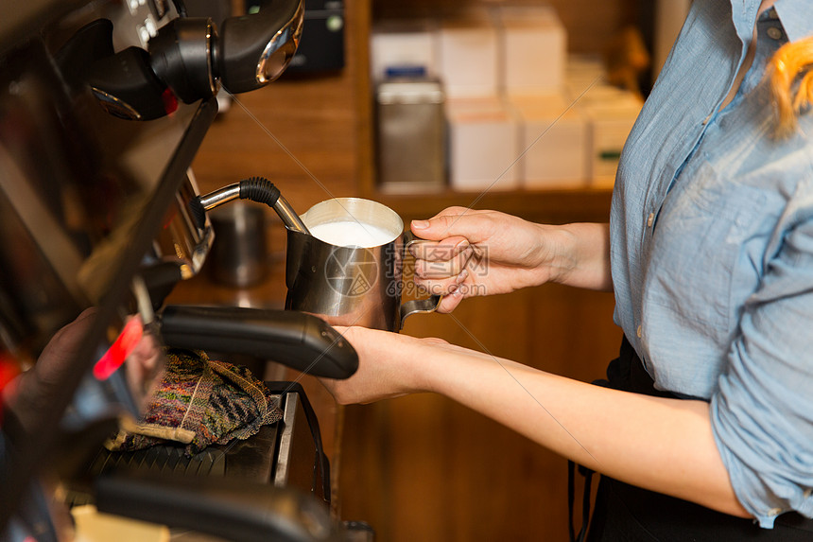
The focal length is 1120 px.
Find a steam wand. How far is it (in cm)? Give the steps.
Position in the image: (252, 194)
Edges: (194, 198), (292, 207)
Size in the image = √((292 - 194)² + (207 - 198)²) = 98 px
Real size ≈ 8.7 cm
Depth = focal length · real size / size in the image = 1120 · 8.7 / 98 = 99.4 cm
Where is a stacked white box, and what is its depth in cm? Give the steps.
Position in the image: (608, 130)
Edges: (600, 186), (613, 87)
Size in the image = √((613 - 600)² + (186 - 87)²) = 100 px
Real size ≈ 15.5 cm
Depth = focal length · real size / size in the image = 1120 · 15.5 / 100 = 173.6 cm
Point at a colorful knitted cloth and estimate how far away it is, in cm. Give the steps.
Position in the image: (199, 406)
Edges: (105, 444), (277, 396)
Size in the image = √((277 - 105)² + (444 - 396)²) = 179 px
Real size ≈ 14.9 cm
Depth = focal length · real size / size in the image = 1120 · 14.9 / 179 = 93.2 cm
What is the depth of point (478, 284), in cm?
121.8
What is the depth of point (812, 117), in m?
0.864
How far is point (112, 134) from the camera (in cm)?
110.3
